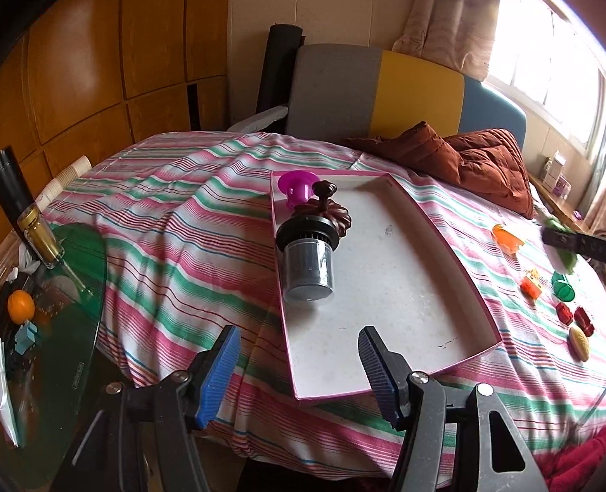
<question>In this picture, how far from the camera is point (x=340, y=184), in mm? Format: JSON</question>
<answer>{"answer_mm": 356}</answer>
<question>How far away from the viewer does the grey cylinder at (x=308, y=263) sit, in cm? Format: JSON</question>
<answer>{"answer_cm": 18.8}</answer>
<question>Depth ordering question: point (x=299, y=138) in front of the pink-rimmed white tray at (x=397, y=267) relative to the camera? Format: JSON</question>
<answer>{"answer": false}</answer>
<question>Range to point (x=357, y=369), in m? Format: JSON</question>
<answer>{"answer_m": 0.163}</answer>
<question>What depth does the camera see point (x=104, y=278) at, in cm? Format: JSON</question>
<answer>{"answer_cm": 21.0}</answer>
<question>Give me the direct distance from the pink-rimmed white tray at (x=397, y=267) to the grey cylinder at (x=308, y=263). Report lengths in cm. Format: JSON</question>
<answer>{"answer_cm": 11.3}</answer>
